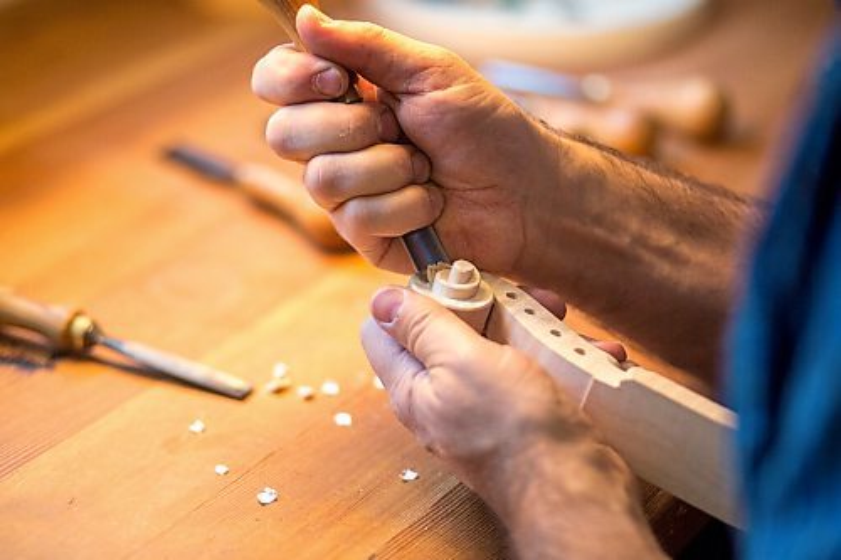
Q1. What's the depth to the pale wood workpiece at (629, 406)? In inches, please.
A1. 33.1

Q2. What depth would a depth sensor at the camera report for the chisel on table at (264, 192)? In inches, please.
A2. 44.5

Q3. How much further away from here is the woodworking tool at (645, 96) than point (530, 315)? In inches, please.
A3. 15.2

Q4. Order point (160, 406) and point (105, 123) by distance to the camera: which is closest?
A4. point (160, 406)

